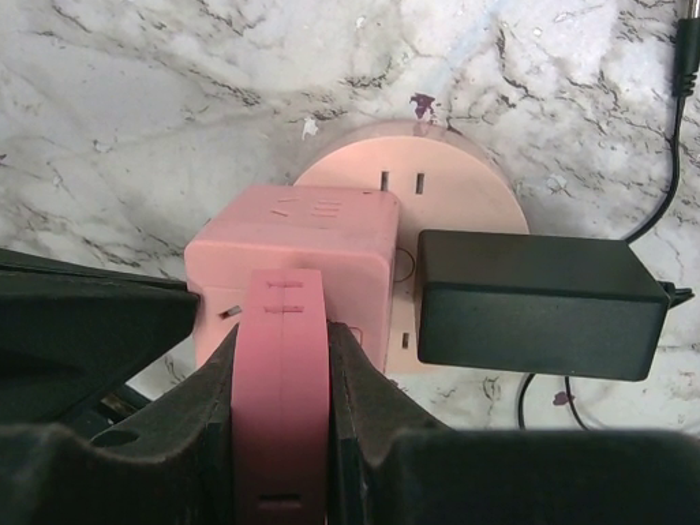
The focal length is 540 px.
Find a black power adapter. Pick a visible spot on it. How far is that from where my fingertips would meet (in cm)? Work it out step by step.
Where the fingertips would meet: at (298, 336), depth ≈ 14.9 cm
Black power adapter: at (558, 306), depth ≈ 15.4 cm
Ahead = object depth - fingertip depth = 15.4 - 14.9 = 0.5 cm
Right of the fingertips ≈ 7.5 cm
Down from the fingertips ≈ -0.8 cm
Straight-line distance = √(ahead² + right² + down²) = √(0.5² + 7.5² + (-0.8)²) = 7.6 cm
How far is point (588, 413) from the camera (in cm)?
25.3
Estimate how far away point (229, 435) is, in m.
0.092
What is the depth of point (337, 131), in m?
0.219
